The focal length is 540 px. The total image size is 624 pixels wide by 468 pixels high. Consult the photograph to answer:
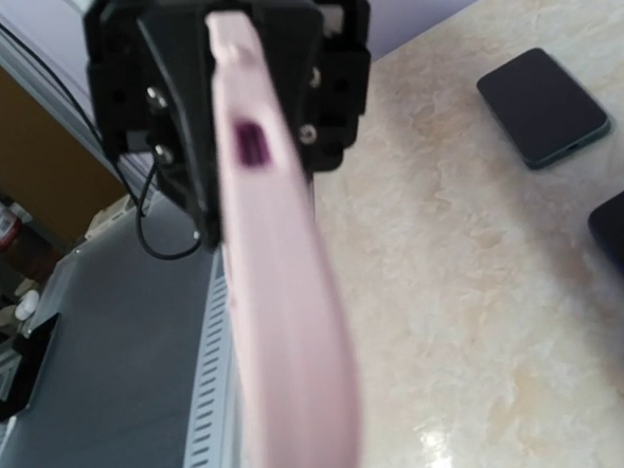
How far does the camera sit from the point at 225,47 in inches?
4.75

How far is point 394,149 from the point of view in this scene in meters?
0.516

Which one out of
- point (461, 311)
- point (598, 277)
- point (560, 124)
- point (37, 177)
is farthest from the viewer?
point (37, 177)

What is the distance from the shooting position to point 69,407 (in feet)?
1.823

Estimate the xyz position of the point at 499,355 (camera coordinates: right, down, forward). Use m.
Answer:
(0.110, 0.071, 0.304)

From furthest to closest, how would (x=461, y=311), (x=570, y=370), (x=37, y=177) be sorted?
(x=37, y=177)
(x=461, y=311)
(x=570, y=370)

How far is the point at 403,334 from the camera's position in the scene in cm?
36.0

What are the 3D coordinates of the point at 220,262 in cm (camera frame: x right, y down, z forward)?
(-9.6, 3.0, 56.4)

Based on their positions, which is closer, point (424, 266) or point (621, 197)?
point (621, 197)

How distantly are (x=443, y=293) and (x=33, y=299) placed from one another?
0.741 m

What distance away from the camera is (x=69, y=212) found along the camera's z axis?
5.355 ft

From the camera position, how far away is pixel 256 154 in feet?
0.284

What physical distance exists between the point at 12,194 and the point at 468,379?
160.8 centimetres

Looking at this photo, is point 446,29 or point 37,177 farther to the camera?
point 37,177

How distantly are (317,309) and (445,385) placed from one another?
0.928 ft

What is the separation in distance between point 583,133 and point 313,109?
0.266 m

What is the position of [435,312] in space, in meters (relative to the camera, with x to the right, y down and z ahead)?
(0.083, 0.053, 0.355)

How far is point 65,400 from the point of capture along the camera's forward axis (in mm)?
572

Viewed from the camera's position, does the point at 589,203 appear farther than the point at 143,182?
No

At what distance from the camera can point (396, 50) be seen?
670 millimetres

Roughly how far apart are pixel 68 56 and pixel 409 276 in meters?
0.585

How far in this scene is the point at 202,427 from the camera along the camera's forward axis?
0.410 metres

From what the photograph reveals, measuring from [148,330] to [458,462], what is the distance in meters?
0.384
